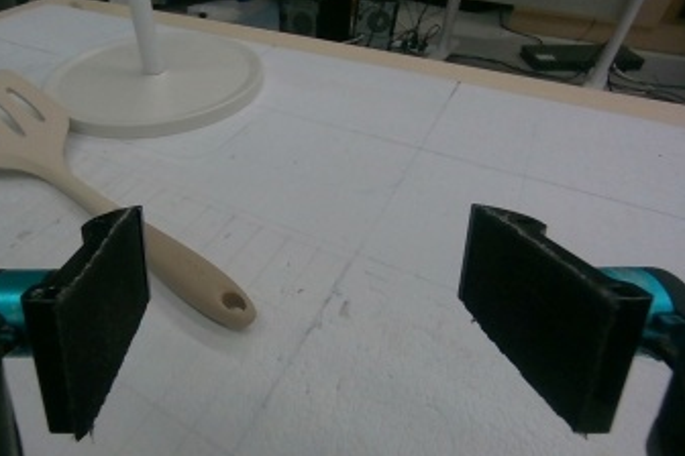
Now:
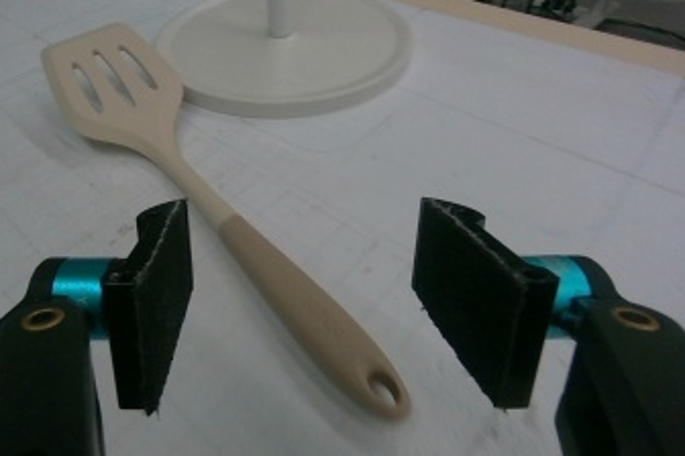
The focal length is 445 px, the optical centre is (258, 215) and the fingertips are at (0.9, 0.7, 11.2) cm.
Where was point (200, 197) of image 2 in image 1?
[89, 202]
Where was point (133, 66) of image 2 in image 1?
[21, 104]
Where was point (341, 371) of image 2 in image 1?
[203, 298]
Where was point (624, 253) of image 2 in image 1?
[413, 199]
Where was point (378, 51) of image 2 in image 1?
[235, 79]
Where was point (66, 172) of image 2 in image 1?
out of view
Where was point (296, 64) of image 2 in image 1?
[168, 93]
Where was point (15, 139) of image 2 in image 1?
out of view
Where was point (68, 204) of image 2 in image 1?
out of view
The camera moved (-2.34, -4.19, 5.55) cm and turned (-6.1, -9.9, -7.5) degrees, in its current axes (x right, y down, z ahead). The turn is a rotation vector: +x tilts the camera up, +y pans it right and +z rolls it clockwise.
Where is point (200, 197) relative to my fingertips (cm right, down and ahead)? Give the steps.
Same point in image 1: (89, 202)
Lens distortion: small
With the camera's turn undone = (89, 202) rotated by (6.1, 9.9, 7.5) degrees = (177, 140)
Disparity in y = 140 - 197 = -57 px
Pixels from centre = 140 - 215 = -75 px
Depth = (focal length * move down - pixels from centre * move ahead) / disparity = (445 * (-4.19) - (-75) * 5.55) / (-57) = (-1864.55 - (-416.25)) / (-57) = -1448.3 / (-57) = 25.4 cm
Right of the camera = (x - centre x) * depth / focal length = (200 - 258) * 25.4 / 445 = -3.3 cm
Down from the camera = (y - centre y) * depth / focal length = (197 - 215) * 25.4 / 445 = -1.0 cm
From the fingertips = (right, down, depth) - fingertips = (-3.3, -1.0, 25.4) - (0.9, 0.7, 11.2) = (-4.2, -1.7, 14.2) cm
Between the fingers? no
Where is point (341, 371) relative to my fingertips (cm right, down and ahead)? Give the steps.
Same point in image 1: (203, 298)
Lens distortion: small
With the camera's turn undone = (203, 298) rotated by (6.1, 9.9, 7.5) degrees = (273, 247)
Disparity in y = 247 - 371 = -124 px
Pixels from centre = 247 - 215 = 32 px
Depth = (focal length * move down - pixels from centre * move ahead) / disparity = (445 * (-4.19) - 32 * 5.55) / (-124) = (-1864.55 - 177.6) / (-124) = -2042.15 / (-124) = 16.5 cm
Right of the camera = (x - centre x) * depth / focal length = (341 - 258) * 16.5 / 445 = 3.1 cm
Down from the camera = (y - centre y) * depth / focal length = (371 - 215) * 16.5 / 445 = 5.8 cm
From the fingertips = (right, down, depth) - fingertips = (3.1, 5.8, 16.5) - (0.9, 0.7, 11.2) = (2.2, 5.1, 5.3) cm
Between the fingers? no
